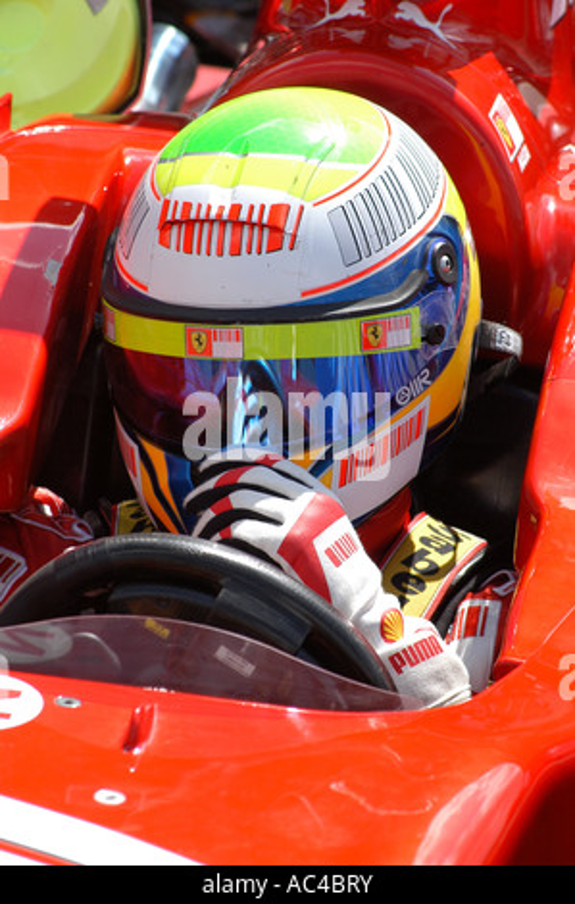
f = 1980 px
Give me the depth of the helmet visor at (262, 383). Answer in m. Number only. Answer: 1.34
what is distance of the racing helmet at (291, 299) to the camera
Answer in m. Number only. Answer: 1.34
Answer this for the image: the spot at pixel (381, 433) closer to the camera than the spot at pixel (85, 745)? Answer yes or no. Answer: no
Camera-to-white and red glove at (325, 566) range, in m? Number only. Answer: 1.27
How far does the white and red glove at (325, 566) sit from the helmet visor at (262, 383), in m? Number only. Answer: 0.14
